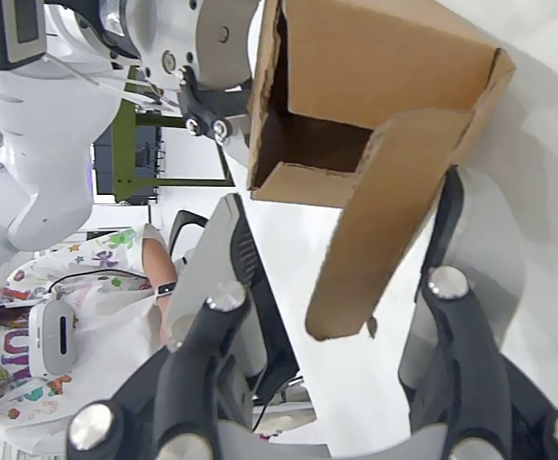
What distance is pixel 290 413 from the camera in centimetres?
108.4

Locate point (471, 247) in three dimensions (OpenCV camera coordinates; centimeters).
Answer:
(4.4, 0.4, 8.6)

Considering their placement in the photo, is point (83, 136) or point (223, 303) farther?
point (83, 136)

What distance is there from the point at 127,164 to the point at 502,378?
112.9 centimetres

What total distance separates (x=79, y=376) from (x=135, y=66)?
792 mm

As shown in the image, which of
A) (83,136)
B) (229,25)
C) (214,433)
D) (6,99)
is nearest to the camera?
(214,433)

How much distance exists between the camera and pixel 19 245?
505 mm

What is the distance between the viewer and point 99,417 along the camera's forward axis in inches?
2.93

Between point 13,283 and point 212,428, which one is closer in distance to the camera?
point 212,428

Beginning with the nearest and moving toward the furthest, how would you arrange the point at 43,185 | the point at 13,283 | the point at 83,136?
the point at 83,136 < the point at 43,185 < the point at 13,283

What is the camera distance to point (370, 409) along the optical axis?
283 millimetres

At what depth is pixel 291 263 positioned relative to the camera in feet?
1.382

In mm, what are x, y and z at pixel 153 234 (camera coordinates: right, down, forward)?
(-319, 8, 1061)

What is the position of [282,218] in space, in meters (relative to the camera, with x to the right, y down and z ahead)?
(0.002, -0.013, 0.435)

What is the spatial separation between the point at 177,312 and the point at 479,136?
14.3 centimetres

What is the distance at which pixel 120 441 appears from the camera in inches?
2.79

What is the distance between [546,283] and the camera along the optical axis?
13.7 centimetres

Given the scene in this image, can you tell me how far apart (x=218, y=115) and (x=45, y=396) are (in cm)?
86.8

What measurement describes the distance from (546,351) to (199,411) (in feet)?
0.451

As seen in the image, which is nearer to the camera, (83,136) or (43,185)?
(83,136)

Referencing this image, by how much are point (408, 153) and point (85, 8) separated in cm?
22.0

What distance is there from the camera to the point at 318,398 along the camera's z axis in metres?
0.376

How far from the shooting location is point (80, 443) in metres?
0.071
